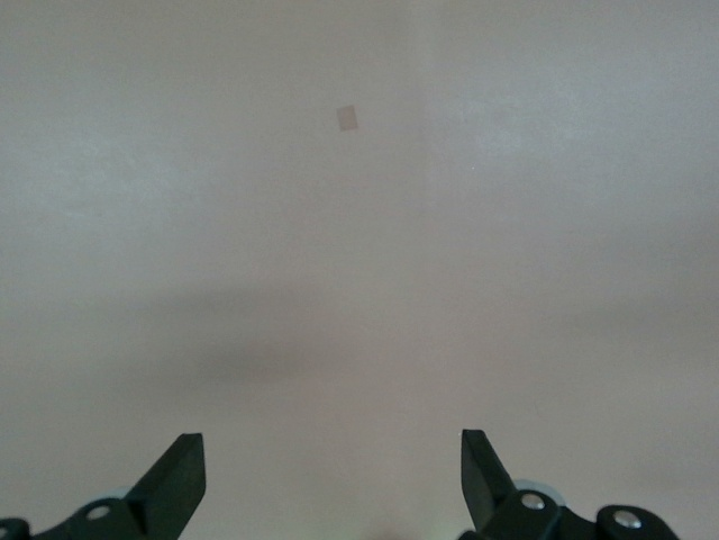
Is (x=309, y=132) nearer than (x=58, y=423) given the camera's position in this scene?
Yes

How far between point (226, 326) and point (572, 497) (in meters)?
0.575

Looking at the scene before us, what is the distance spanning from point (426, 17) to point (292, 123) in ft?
0.693

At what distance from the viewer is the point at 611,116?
554 mm

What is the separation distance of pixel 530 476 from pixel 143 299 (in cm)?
62.1

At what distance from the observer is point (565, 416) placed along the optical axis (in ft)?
2.065

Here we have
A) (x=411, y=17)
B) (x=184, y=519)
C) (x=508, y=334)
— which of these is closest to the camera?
(x=184, y=519)

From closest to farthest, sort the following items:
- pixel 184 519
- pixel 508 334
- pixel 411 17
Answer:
pixel 184 519, pixel 411 17, pixel 508 334

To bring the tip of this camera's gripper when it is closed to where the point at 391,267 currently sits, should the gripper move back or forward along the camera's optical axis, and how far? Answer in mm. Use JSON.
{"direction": "forward", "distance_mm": 430}

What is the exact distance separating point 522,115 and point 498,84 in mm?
50

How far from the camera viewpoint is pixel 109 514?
102mm

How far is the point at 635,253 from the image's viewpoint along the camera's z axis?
585 mm

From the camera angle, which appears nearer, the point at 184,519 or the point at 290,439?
the point at 184,519

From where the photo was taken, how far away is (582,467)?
0.643 m

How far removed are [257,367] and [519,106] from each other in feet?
1.635

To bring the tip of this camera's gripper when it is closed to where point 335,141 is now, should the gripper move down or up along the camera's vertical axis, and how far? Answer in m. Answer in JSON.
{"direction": "up", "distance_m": 0.236}

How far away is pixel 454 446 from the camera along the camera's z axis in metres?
0.641

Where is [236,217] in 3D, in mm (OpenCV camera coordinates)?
(-170, -77, 585)

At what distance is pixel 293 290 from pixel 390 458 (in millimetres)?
289

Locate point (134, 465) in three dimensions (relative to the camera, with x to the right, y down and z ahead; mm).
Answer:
(-345, 287, 651)

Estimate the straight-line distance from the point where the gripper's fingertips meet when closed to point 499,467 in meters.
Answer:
0.065

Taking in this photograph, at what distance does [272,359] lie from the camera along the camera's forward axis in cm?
62.0

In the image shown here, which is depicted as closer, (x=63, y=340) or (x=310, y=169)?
(x=310, y=169)

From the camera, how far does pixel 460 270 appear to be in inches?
23.36

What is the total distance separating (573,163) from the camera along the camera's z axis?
566 mm

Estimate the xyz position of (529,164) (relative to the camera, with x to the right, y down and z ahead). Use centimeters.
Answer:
(21.8, -14.4, 56.7)

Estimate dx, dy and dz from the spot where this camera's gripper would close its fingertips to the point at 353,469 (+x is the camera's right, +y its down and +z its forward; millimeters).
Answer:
(-4, 229, 486)
